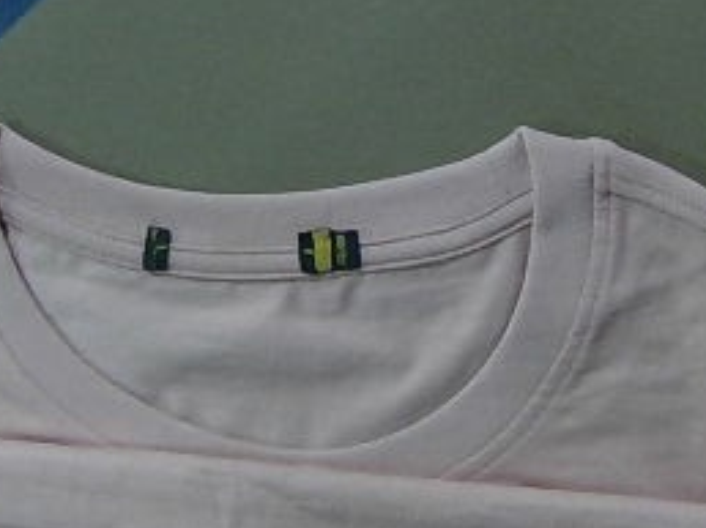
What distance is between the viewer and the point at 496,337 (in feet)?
1.150

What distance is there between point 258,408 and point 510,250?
86mm

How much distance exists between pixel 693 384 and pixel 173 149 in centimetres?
15.9

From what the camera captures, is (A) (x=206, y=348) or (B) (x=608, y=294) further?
(A) (x=206, y=348)

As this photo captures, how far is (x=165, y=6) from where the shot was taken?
35.7cm

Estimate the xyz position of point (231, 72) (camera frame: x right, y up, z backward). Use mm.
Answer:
(-34, 54, -356)

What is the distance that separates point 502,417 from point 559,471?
0.022m

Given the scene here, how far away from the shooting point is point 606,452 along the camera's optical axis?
0.349 meters

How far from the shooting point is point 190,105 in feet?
1.179

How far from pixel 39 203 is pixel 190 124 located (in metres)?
0.051

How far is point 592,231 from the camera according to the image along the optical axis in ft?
1.120

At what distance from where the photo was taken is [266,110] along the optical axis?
13.99 inches

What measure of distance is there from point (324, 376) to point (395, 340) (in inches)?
0.91

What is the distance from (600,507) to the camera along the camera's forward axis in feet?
1.152

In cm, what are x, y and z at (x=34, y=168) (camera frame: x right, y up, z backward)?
(-9.2, 2.8, -37.0)

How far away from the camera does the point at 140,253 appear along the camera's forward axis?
36.7cm

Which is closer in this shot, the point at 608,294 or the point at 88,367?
the point at 608,294

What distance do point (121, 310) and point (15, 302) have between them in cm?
3.3

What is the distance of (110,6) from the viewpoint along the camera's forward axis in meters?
0.360

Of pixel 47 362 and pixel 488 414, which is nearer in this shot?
pixel 488 414

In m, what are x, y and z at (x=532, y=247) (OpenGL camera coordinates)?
(0.049, 0.005, -0.345)
